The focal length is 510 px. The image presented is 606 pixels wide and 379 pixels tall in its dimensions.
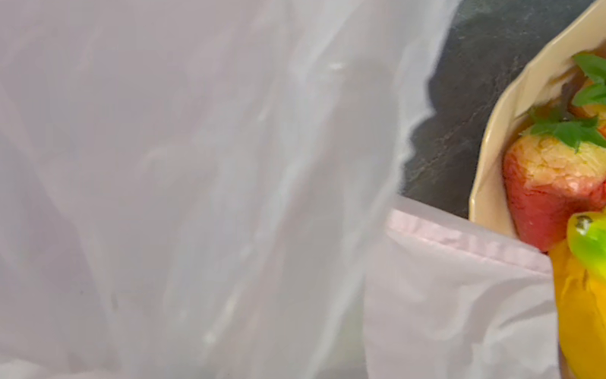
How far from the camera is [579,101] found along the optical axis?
0.32m

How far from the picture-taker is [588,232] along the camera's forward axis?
289mm

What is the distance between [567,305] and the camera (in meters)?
0.33

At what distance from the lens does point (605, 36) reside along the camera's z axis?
326 millimetres

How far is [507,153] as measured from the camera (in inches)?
12.93

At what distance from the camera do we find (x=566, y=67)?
330 mm

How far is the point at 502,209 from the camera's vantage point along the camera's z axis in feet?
1.09

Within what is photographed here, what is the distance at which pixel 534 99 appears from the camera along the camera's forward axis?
1.074ft
